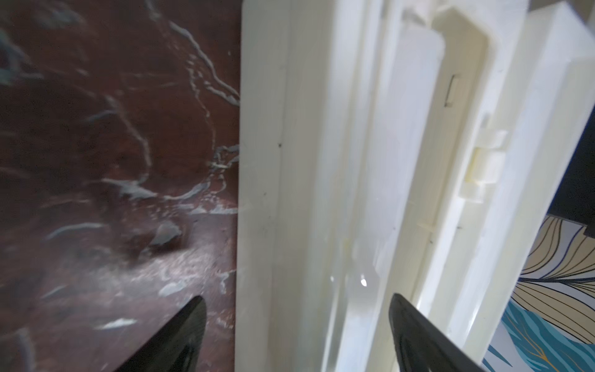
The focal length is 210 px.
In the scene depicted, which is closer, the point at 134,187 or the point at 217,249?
the point at 134,187

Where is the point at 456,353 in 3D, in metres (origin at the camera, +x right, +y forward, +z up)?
(0.048, 0.062, -0.047)

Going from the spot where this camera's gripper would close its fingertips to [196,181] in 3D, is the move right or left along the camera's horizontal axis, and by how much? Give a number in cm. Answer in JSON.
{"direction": "left", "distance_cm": 5.2}

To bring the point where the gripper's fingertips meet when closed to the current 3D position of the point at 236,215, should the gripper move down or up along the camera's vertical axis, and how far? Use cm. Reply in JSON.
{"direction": "up", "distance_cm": 3.4}

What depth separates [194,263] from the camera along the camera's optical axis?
0.118 metres

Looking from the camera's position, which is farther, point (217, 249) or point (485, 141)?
point (217, 249)

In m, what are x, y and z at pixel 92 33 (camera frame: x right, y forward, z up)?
(-0.074, 0.075, 0.052)

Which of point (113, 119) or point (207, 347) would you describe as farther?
point (207, 347)

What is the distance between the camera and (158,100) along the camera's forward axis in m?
0.090

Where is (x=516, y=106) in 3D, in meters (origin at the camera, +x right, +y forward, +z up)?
(0.089, 0.084, 0.030)

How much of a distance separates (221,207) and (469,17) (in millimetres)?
129

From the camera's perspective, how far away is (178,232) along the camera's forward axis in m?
0.109

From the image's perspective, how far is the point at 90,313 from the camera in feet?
0.323

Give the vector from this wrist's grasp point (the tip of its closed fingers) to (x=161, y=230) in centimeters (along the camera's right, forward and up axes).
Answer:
(-6.8, 0.9, 2.9)

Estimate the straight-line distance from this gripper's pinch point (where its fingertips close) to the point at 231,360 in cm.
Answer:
10.1

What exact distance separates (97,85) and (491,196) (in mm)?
169

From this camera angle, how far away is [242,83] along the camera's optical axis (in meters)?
0.105

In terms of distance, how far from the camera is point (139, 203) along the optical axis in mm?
97

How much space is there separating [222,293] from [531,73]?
18.2cm

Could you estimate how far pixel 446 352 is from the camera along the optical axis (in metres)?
0.063

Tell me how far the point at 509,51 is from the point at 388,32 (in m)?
0.055

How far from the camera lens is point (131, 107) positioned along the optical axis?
3.39 inches

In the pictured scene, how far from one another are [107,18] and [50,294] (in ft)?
0.353

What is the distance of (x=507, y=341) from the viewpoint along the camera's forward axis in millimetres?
492

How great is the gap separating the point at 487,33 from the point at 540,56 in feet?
0.082
